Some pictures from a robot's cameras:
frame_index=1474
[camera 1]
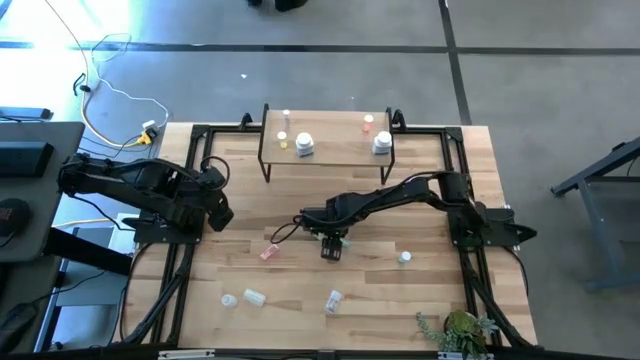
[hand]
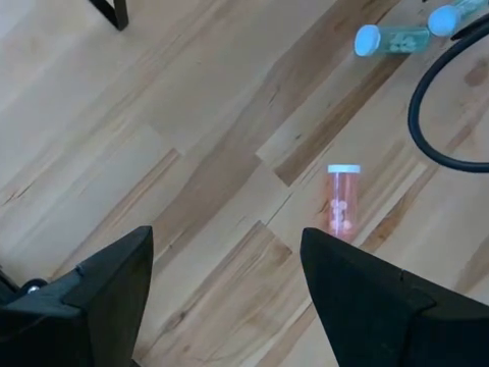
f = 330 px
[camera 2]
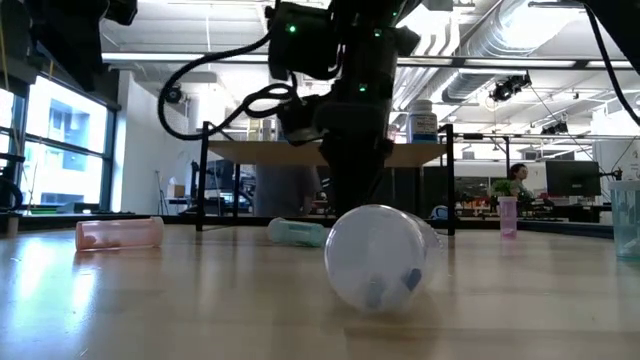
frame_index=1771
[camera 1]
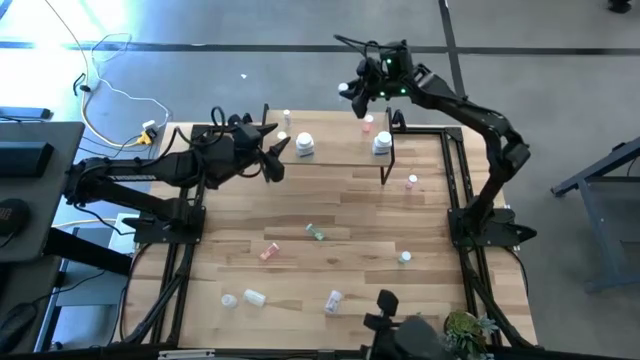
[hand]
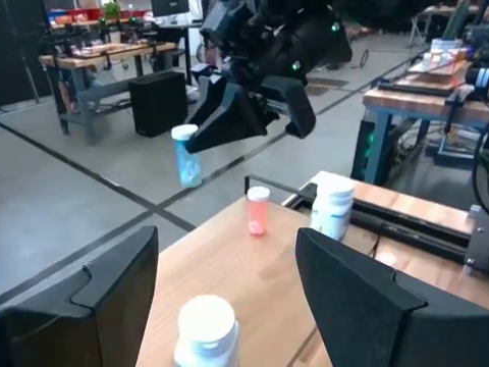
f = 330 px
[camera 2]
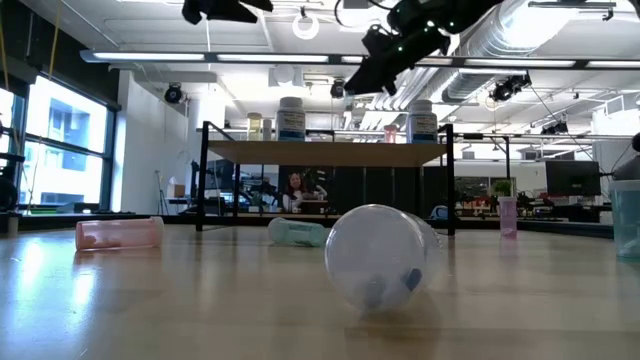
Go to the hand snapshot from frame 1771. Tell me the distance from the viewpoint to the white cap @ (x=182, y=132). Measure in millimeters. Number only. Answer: 311
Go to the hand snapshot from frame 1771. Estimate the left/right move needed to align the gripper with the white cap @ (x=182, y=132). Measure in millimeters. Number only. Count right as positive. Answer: -31
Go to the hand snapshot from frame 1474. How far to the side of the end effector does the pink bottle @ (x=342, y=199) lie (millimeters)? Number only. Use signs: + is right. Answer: +116
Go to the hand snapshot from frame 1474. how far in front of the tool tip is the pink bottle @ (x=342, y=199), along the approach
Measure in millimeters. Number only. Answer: 181
